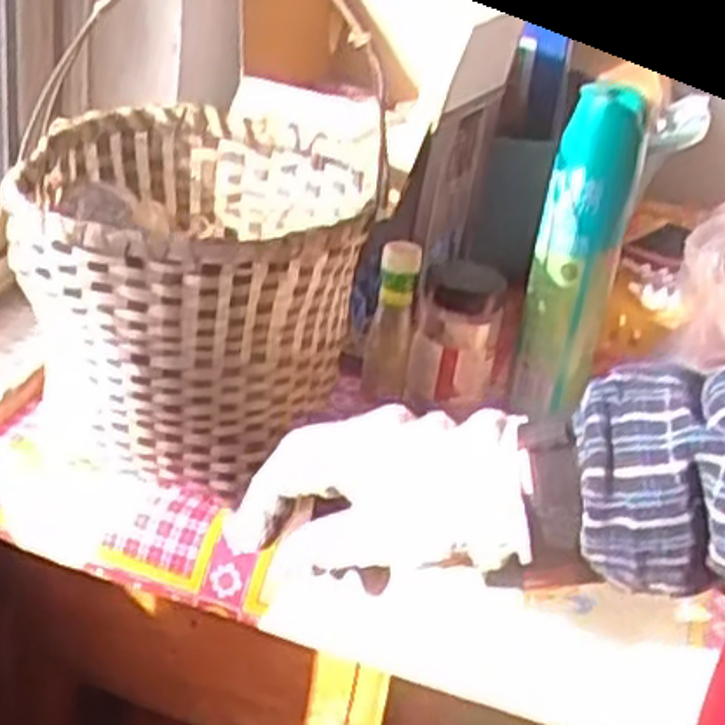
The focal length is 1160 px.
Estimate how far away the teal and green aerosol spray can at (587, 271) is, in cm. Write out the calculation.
Edge pixels: (619, 83), (535, 417)
Physical size ≈ 27.1 cm
Size in pixels = √((619 − 535)² + (417 − 83)²) = 344 px
Distance = focal length × physical size ÷ size in pixels = 1160 × 27.1 ÷ 344 = 91.4 cm
